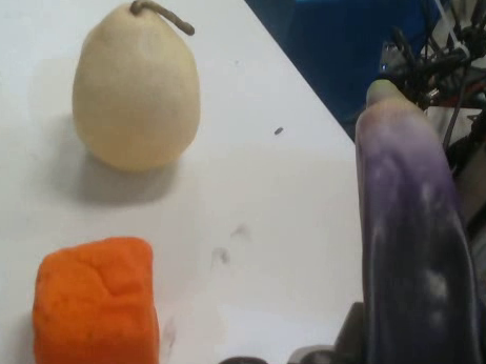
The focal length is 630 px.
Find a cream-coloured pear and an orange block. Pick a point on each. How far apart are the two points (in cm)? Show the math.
Cream-coloured pear: at (136, 85), depth ≈ 30.5 cm
Orange block: at (95, 310), depth ≈ 25.3 cm
Difference across the image ≈ 10.1 cm
Depth difference = 30.5 − 25.3 = 5.2 cm
Distance = √(difference across the image² + depth difference²) = √(10.1² + 5.2²) = 11.4 cm
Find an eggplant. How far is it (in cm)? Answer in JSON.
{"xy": [416, 269], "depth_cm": 16.0}
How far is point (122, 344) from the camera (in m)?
0.25
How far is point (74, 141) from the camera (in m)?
0.36
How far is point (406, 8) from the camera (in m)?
0.98
